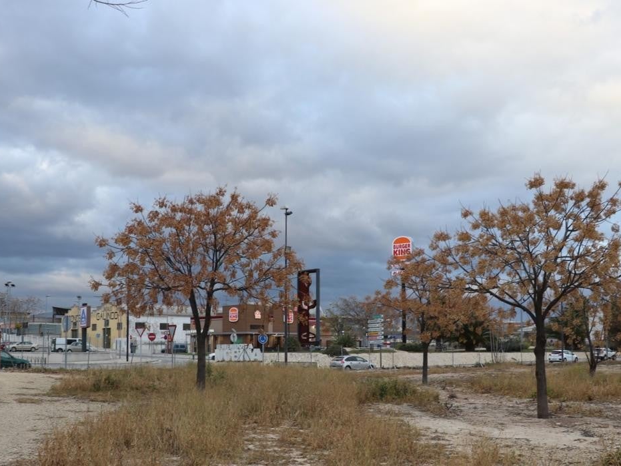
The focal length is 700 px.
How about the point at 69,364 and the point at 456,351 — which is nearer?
the point at 69,364

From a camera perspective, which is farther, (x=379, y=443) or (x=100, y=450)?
(x=379, y=443)

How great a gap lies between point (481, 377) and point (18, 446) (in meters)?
23.5

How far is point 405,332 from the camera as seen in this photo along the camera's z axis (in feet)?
129

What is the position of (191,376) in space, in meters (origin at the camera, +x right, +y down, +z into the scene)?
(-4.62, 5.57, 27.29)

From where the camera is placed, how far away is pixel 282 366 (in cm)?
3142

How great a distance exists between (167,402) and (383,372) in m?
30.6

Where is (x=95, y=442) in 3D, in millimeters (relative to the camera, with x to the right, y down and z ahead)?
(-3099, 3017, 10062)

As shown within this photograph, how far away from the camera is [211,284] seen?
21.6 metres

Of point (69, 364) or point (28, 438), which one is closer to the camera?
point (28, 438)

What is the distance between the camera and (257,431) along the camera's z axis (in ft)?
46.3

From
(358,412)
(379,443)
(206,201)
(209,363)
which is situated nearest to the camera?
(379,443)

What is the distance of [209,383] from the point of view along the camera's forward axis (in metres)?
24.0

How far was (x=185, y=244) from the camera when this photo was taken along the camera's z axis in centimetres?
2176

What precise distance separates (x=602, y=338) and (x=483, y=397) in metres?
6.18

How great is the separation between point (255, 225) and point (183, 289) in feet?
10.2

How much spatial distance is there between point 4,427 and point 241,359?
34.6 m

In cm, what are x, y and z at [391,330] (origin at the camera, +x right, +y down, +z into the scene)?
(440, 533, 3837)

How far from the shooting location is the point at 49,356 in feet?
199

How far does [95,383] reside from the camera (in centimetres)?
2534

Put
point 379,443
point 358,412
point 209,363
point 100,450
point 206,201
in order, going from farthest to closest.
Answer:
1. point 209,363
2. point 206,201
3. point 358,412
4. point 379,443
5. point 100,450

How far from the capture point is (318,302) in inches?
2022

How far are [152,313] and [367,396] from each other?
7.45m
